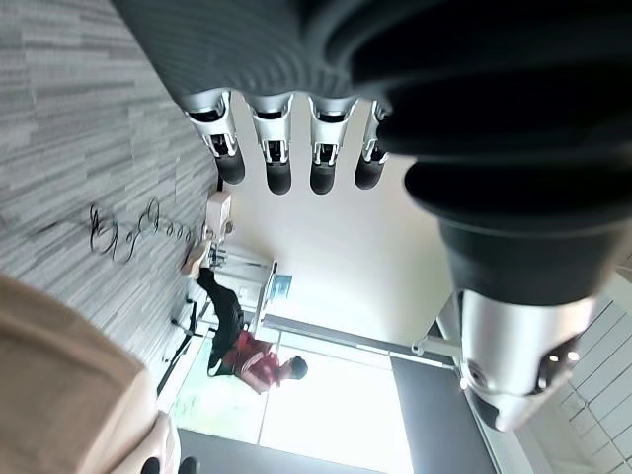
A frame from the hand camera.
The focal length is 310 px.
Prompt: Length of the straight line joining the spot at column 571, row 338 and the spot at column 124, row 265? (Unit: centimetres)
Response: Around 178.1 centimetres.

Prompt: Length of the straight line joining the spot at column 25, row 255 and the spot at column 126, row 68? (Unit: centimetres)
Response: Around 79.3 centimetres.

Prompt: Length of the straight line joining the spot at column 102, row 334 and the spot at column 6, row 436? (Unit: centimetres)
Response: Around 21.9 centimetres.

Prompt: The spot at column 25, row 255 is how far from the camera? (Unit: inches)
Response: Estimated at 37.1 inches.

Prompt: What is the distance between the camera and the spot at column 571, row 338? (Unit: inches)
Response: Depth: 3.5 inches.

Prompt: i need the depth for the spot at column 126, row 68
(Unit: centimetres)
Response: Its depth is about 121.1 centimetres.

